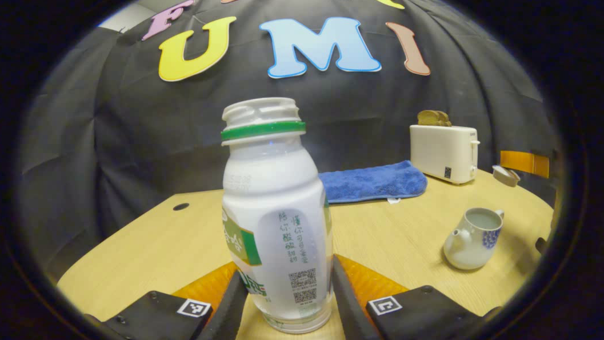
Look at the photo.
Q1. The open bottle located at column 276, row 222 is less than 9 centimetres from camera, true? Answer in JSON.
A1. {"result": true}

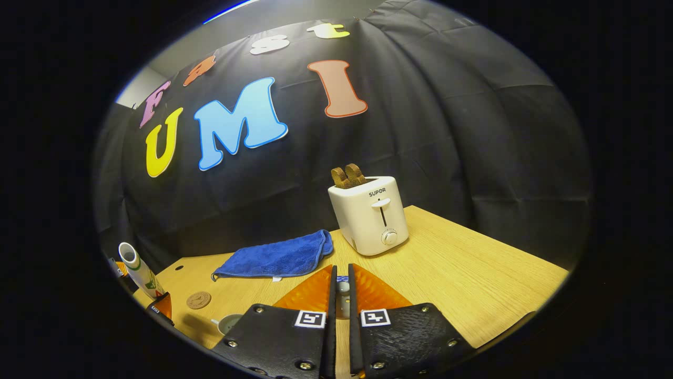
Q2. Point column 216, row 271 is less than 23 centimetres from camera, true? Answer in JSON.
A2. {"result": false}

